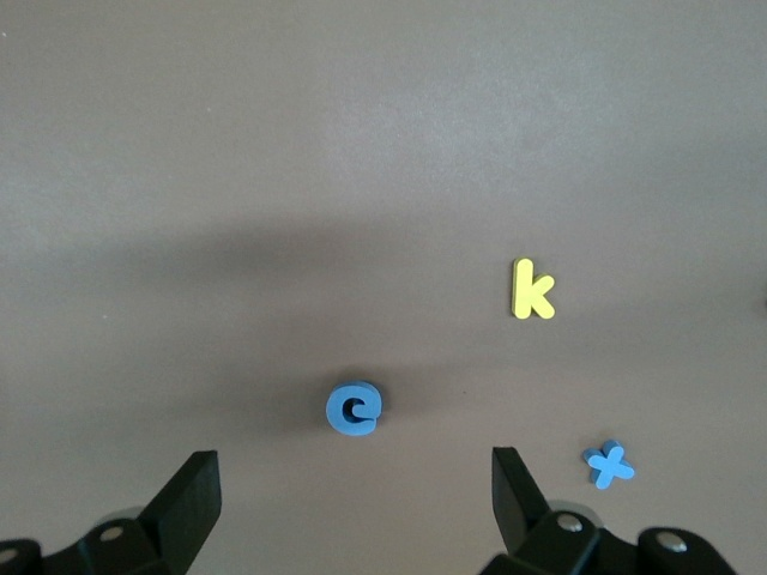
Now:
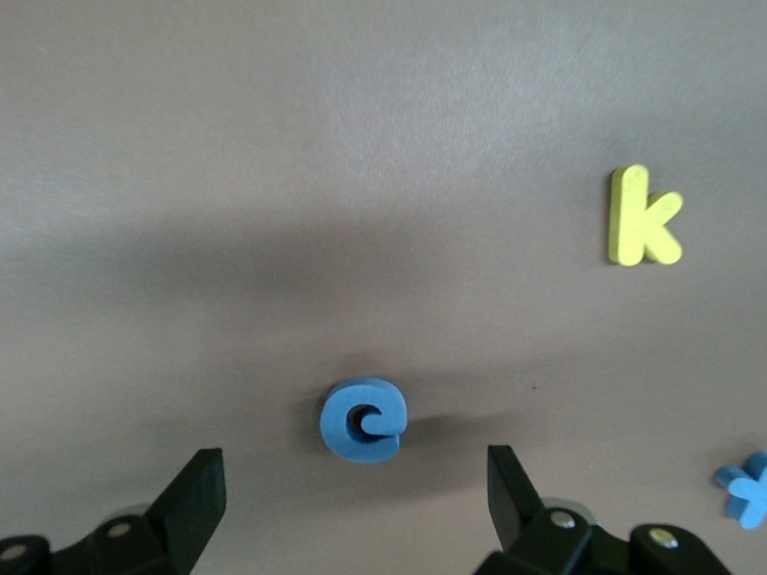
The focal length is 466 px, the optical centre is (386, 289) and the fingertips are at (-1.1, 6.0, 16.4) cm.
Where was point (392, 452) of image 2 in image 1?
[370, 428]
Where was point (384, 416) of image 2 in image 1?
[366, 405]
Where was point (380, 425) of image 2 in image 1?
[364, 411]
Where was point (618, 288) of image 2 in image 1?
[517, 331]
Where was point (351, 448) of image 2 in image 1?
[344, 425]
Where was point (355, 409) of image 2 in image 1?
[348, 400]
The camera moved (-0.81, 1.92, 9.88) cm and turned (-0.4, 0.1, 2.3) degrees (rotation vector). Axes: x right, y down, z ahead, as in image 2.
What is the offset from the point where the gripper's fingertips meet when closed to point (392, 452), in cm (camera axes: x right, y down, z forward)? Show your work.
In image 1: (370, 428)
Lens distortion: small
With the camera's turn undone = (370, 428) rotated by (0.4, -0.1, -2.3) degrees = (375, 425)
Parallax in y = 425 - 452 = -27 px
Pixels from centre = 425 - 289 = 136 px
Depth = (focal length × move down - pixels from centre × move ahead) / parallax = (466 × 1.92 - 136 × 9.88) / (-27) = (894.72 - 1343.68) / (-27) = -448.96 / (-27) = 16.6 cm
Right of the camera = (x - centre x) × depth / focal length = (392 - 386) × 16.6 / 466 = 0.2 cm
Down from the camera = (y - centre y) × depth / focal length = (452 - 289) × 16.6 / 466 = 5.8 cm
Offset = (right, down, depth) - fingertips = (0.2, 5.8, 16.6) - (-1.1, 6.0, 16.4) = (1.3, -0.2, 0.2) cm
Would the fingertips close on that exact spot? yes
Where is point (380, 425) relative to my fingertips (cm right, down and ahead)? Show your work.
In image 1: (364, 411)
Lens distortion: small
With the camera's turn undone = (364, 411) rotated by (0.4, -0.1, -2.3) degrees = (368, 408)
Parallax in y = 408 - 425 = -17 px
Pixels from centre = 408 - 289 = 119 px
Depth = (focal length × move down - pixels from centre × move ahead) / parallax = (466 × 1.92 - 119 × 9.88) / (-17) = (894.72 - 1175.72) / (-17) = -281 / (-17) = 16.5 cm
Right of the camera = (x - centre x) × depth / focal length = (380 - 386) × 16.5 / 466 = -0.2 cm
Down from the camera = (y - centre y) × depth / focal length = (425 - 289) × 16.5 / 466 = 4.8 cm
Offset = (right, down, depth) - fingertips = (-0.2, 4.8, 16.5) - (-1.1, 6.0, 16.4) = (0.9, -1.2, 0.1) cm
Would the fingertips close on that exact spot? maybe
